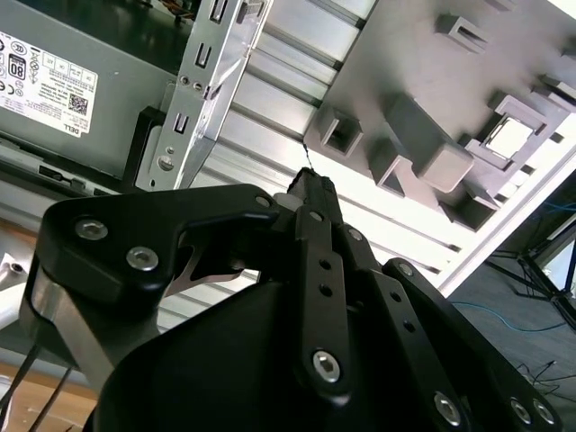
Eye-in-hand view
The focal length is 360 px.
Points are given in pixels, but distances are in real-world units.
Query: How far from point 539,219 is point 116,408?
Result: I'd say 164.9 cm.
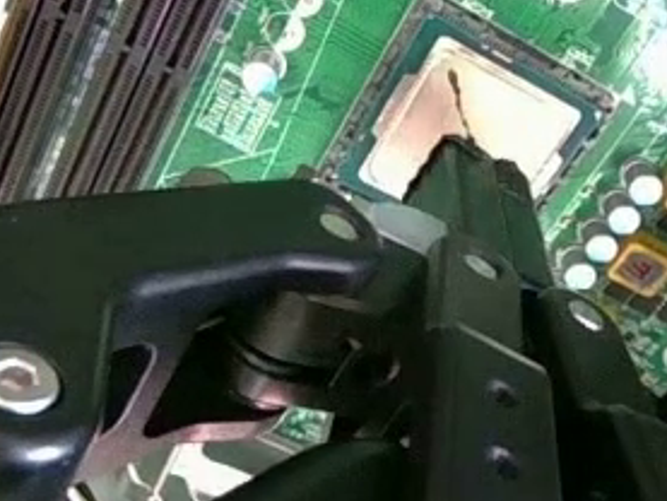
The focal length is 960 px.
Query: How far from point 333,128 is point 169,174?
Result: I'd say 3.5 cm.
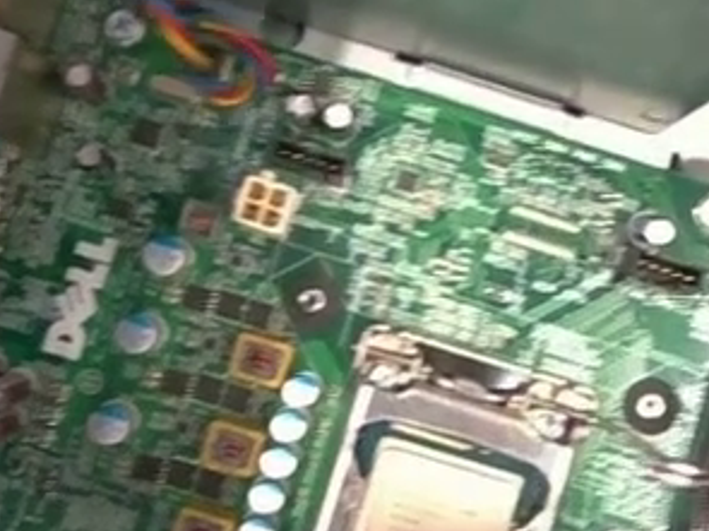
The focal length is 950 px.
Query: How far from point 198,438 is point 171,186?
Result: I'd say 5.4 cm.
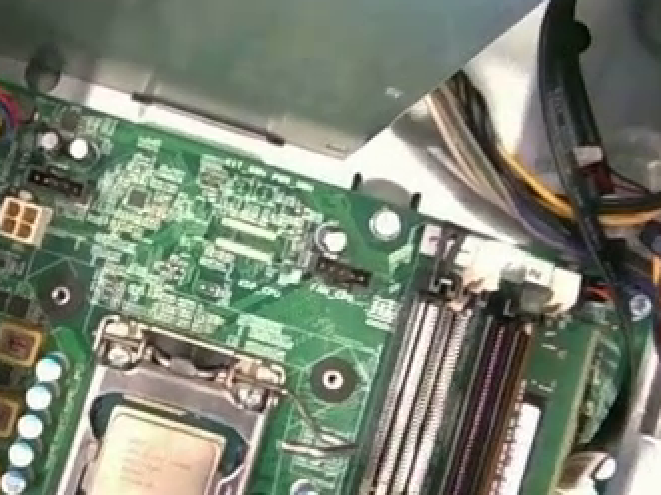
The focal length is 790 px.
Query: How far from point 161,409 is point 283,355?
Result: I'd say 3.5 cm.
